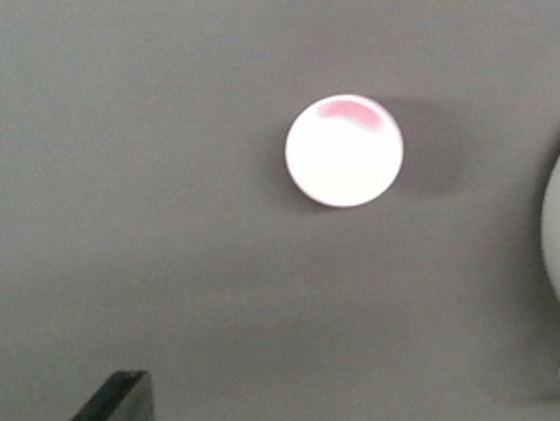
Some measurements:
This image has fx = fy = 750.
- What's the z-distance of the pale pink cup from the camera (centimeters)? Use a full sentence.
- The pale pink cup lies at roughly 50.2 cm from the camera.
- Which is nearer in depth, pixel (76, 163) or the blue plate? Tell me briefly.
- I can't see the blue plate here.
- Calculate the distance from pixel (559, 41) to pixel (421, 113). Answer in centimeters. Use a full sentence.
- Measured in 3D, the distance from pixel (559, 41) to pixel (421, 113) is 12.1 cm.
- How much distance separates the camera from pixel (477, 418) (centimeters)? Tell me briefly.
- The range from the camera to pixel (477, 418) is 64.0 cm.
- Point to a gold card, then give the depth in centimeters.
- The camera can't see the gold card from here.
